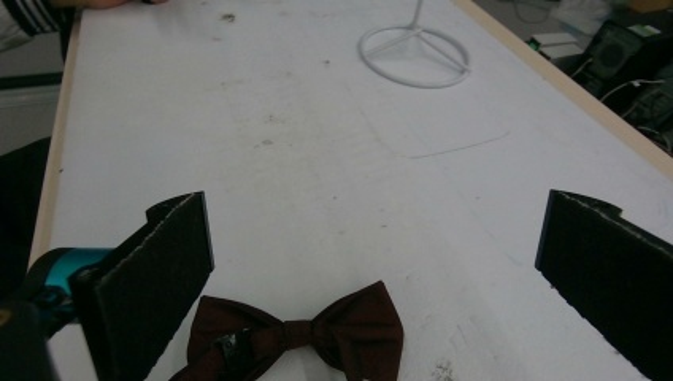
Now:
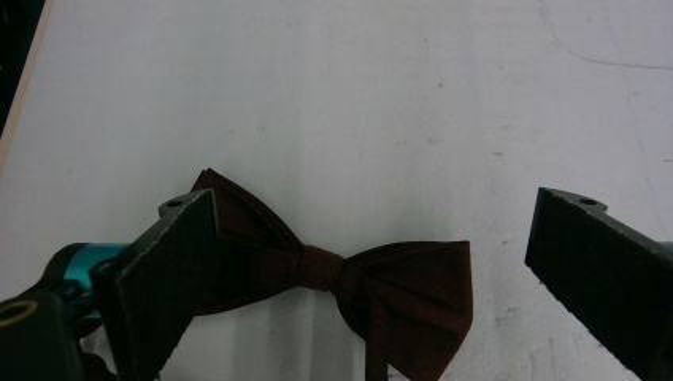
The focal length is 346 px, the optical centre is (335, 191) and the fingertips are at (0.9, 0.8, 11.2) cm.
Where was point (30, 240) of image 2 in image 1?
out of view
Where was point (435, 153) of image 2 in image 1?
[346, 238]
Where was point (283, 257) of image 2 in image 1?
[271, 330]
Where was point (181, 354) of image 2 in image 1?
out of view
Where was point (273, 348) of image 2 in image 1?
out of view
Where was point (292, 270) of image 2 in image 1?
[280, 337]
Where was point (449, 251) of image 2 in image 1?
[373, 290]
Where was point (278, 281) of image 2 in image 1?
[273, 348]
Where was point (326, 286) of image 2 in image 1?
[304, 340]
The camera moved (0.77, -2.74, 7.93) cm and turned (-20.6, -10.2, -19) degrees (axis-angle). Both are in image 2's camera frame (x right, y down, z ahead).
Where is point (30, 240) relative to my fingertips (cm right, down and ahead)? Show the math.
Same point in image 1: out of view, so can't triangulate
Depth ≈ 14.1 cm
Right of the camera ≈ -12.6 cm
Down from the camera ≈ 2.0 cm
Offset = (right, down, depth) - fingertips = (-12.6, 2.0, 14.1) - (0.9, 0.8, 11.2) = (-13.5, 1.2, 2.9) cm
Between the fingers? no
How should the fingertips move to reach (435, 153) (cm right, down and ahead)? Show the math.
Same point in image 1: (346, 238)
Lens distortion: small
Without the rotation = (346, 238) rotated by (20.6, 10.2, 19) degrees = (413, 125)
Parallax in y = 125 - 153 = -28 px
Pixels from centre = 125 - 191 = -66 px
Depth = (focal length · move down - pixels from centre · move ahead) / parallax = (346 · (-2.74) - (-66) · 7.93) / (-28) = (-948.04 - (-523.38)) / (-28) = -424.66 / (-28) = 15.2 cm
Right of the camera = (x - centre x) · depth / focal length = (435 - 335) · 15.2 / 346 = 4.4 cm
Down from the camera = (y - centre y) · depth / focal length = (153 - 191) · 15.2 / 346 = -1.7 cm
Offset = (right, down, depth) - fingertips = (4.4, -1.7, 15.2) - (0.9, 0.8, 11.2) = (3.5, -2.5, 4.0) cm
Between the fingers? no
